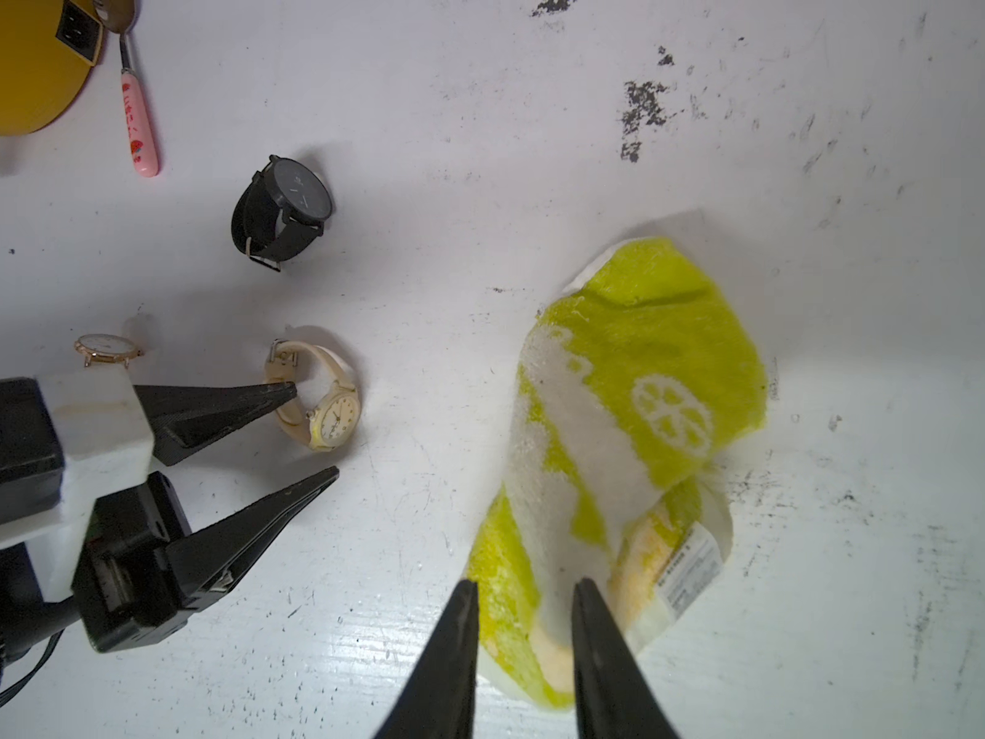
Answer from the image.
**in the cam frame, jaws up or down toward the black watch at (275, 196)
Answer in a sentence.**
Go up to aim at the black watch at (275, 196).

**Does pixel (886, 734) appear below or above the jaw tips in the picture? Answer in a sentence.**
In the picture, pixel (886, 734) is below the jaw tips.

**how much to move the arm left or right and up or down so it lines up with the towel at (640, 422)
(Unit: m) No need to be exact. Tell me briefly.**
Approximately 0.04m to the right and 0.00m up.

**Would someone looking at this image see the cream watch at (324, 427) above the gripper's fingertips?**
Yes.

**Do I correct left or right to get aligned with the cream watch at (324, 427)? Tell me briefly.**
Left, as far as I can tell.

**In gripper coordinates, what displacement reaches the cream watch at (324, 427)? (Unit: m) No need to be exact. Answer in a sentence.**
In the tool frame, the offset from the fingertips to the cream watch at (324, 427) is 0.12m to the left, 0.05m down and 0.14m forward.

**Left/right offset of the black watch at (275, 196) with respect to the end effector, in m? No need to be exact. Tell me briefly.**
0.15m to the left or so.

